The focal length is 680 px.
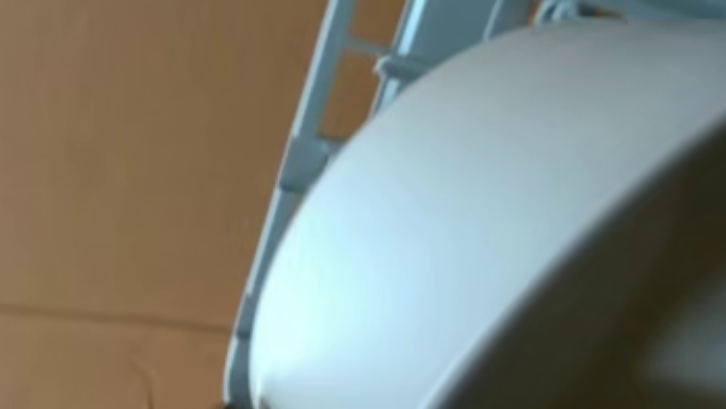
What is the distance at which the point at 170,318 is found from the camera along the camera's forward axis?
499 mm

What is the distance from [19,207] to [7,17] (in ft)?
0.403

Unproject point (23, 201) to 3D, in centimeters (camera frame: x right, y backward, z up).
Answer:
(-22.1, -42.1, 0.2)

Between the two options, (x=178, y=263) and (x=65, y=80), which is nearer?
(x=65, y=80)

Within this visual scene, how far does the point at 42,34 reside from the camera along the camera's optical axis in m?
0.381

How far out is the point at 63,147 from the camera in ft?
1.362

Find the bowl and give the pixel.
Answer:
(608, 278)

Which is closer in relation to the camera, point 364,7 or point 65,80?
point 364,7

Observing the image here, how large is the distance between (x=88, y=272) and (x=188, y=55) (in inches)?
6.66

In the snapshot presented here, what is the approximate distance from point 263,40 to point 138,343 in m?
0.246

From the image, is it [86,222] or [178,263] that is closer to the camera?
[86,222]

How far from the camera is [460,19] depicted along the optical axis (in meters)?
0.343

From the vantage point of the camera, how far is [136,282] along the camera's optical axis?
477 millimetres

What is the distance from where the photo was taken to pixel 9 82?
386 mm

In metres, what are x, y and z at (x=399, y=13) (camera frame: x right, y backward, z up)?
(0.018, -0.354, 0.099)

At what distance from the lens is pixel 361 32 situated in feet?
1.153

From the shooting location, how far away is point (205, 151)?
450mm

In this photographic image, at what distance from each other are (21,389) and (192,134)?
9.22 inches
